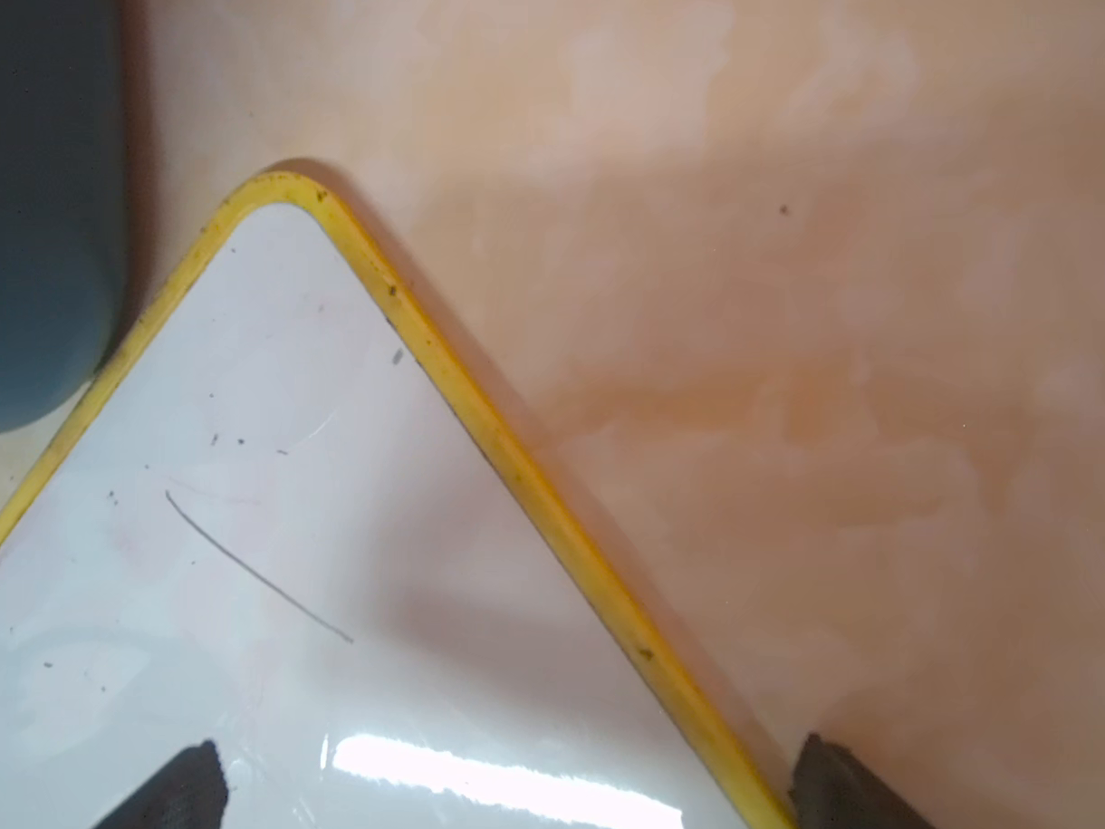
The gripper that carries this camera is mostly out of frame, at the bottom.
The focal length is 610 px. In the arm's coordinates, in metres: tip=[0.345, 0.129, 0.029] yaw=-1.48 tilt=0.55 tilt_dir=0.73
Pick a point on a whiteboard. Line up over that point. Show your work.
Whiteboard: pixel (273, 575)
Going straight down, the gripper lands at: (539, 730)
Gap right in the picture ~ -0.061 m
Gap up in the picture ~ 0.023 m
Picture right, in the arm's axes = (cos(yaw), sin(yaw)) = (cos(-1.48), sin(-1.48)) = (0.091, -0.996)
Picture up, in the arm's axes = (-sin(yaw), cos(yaw)) = (0.996, 0.091)
Move = gap right * picture right + gap up * picture up = -0.061 * (0.091, -0.996) + 0.023 * (0.996, 0.091) = (0.017, 0.063) m
New position = tip + move = (0.345, 0.129) + (0.017, 0.063) = (0.362, 0.192) m
Distance to move = sqrt(0.017**2 + 0.063**2) = 0.065 m
Lined up already (within 0.02 m)? 0.065 >= 0.02, so no
